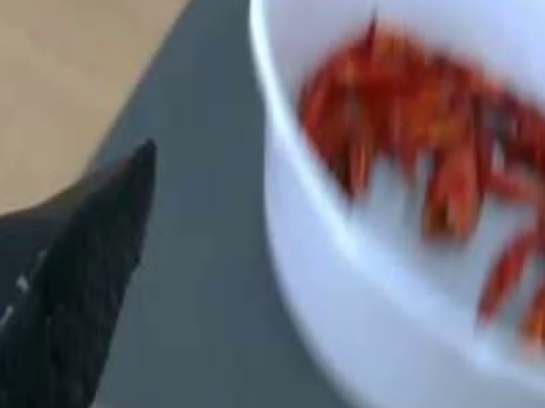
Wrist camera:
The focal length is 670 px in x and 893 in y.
### Determine whether the spot at (225,91) is located at a distance greater than 0.2 meters from the camera. Yes or no?
Yes

### Tell me how far into the scene the spot at (512,318) sits, measured from the camera. Tell me briefly.
Depth: 0.317 meters.

### Farther one, the spot at (159,308) or the spot at (337,214)? Answer in a sentence.
The spot at (159,308) is deeper.

### depth of the spot at (422,203)
Answer in a sentence.
The depth is 0.340 meters.

### Distance of the spot at (358,196) from the lens? Answer in a sentence.
I'd estimate 0.337 meters.

### What distance separates the spot at (310,215) from the camera? Answer in a sentence.
The camera is 0.242 meters from the spot at (310,215).

### Estimate the true distance between the spot at (159,308) and the spot at (512,318). Tell me briefly.
0.166 meters

### What's the 3D distance the spot at (310,215) to the spot at (422,203)? Answer in a sentence.
It comes to 0.118 meters.

